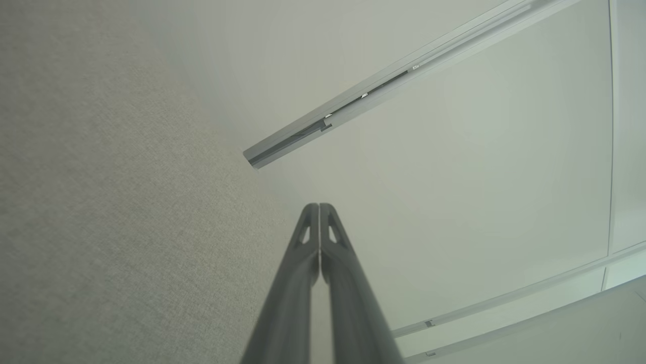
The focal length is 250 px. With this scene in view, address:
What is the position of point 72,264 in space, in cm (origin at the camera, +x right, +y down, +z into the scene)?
(-14.2, 4.1, 13.2)

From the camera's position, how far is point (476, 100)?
0.66 meters

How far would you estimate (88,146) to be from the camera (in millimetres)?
166

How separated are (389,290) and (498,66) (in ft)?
2.73

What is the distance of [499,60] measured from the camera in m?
0.61

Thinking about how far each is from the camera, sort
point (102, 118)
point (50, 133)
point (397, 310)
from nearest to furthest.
1. point (50, 133)
2. point (102, 118)
3. point (397, 310)

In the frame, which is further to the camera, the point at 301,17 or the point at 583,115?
the point at 583,115

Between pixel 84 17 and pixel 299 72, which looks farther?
pixel 299 72

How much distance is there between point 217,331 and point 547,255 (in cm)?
112.4

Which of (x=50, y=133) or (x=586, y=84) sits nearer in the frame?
(x=50, y=133)

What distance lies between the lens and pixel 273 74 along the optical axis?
616 mm

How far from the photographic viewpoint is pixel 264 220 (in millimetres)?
345

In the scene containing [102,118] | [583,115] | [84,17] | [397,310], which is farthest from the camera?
[397,310]

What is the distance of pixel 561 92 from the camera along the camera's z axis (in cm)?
63.0

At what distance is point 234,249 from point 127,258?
10.8 cm

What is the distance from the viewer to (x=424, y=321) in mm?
1029

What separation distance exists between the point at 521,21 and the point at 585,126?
14.42 inches

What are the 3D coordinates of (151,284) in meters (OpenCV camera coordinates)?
(-0.120, 0.064, 0.168)

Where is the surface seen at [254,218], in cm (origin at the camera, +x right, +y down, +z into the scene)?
(-9.1, 3.3, 32.5)

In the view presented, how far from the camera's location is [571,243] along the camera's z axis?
83.6cm

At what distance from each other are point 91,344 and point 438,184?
2.694 feet

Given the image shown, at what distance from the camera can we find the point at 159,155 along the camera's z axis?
0.22 m

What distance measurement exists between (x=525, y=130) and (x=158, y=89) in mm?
869
